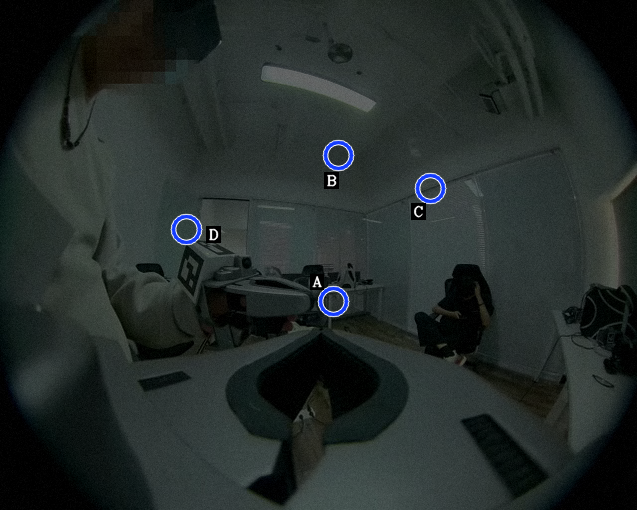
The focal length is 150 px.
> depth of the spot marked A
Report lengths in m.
2.98 m
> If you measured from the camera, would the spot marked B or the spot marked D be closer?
The spot marked D
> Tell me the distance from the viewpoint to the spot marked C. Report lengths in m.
1.89 m
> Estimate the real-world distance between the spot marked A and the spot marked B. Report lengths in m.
3.17 m
